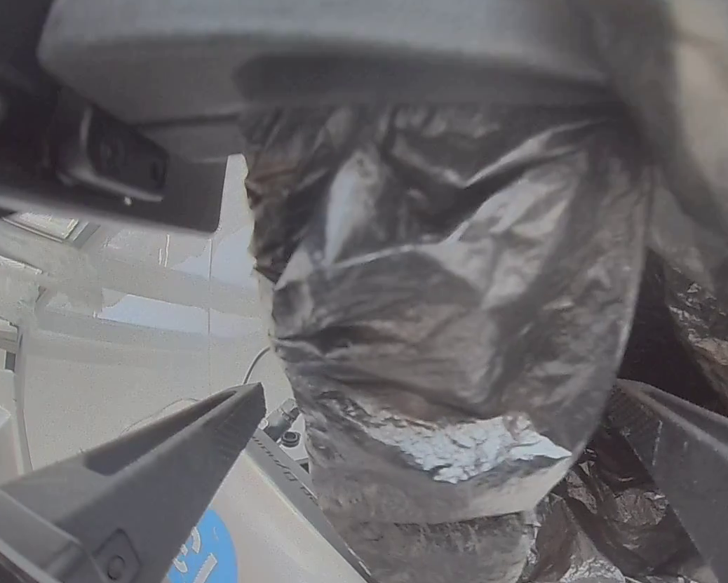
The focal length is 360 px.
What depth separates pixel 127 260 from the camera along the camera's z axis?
1.053 metres

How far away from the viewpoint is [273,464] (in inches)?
11.87

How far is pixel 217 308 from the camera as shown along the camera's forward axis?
722 millimetres

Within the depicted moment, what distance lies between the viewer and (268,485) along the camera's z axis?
271mm

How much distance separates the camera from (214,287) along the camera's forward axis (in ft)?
2.435

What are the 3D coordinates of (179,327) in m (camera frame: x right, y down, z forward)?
(-0.411, 0.092, 0.796)

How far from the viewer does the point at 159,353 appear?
834 mm

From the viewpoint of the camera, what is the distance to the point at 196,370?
73.1cm

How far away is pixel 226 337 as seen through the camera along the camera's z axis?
68.9cm

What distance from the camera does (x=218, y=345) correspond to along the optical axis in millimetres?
701
